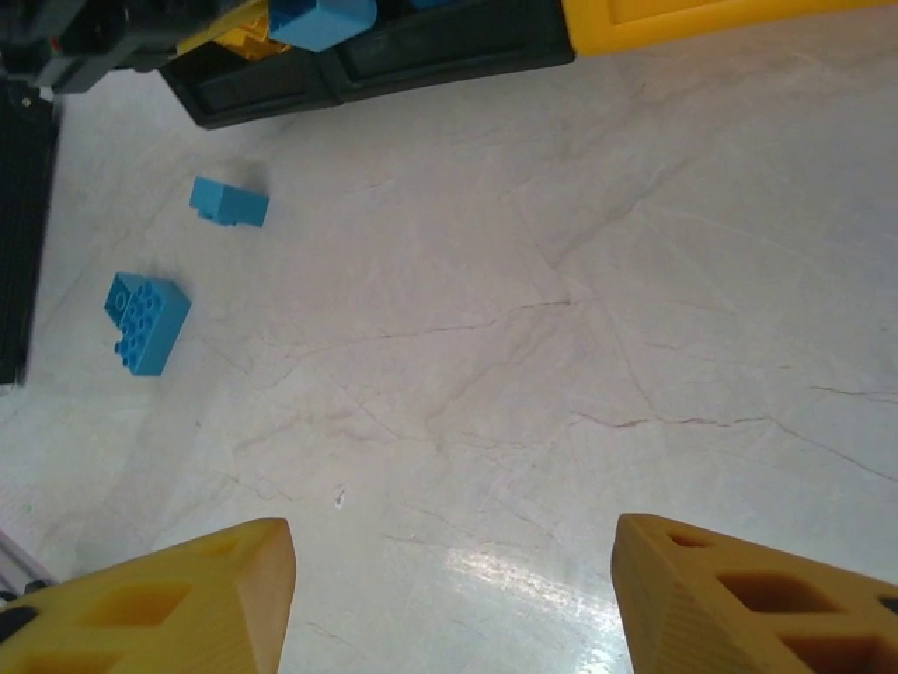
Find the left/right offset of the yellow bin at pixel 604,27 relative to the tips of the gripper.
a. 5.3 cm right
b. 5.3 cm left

a. 5.3 cm right

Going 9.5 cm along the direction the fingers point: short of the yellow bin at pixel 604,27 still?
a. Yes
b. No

a. Yes

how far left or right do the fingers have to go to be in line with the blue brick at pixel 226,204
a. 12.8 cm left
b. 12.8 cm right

a. 12.8 cm left

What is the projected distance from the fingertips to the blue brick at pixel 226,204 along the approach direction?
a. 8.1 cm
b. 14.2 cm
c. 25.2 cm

c. 25.2 cm

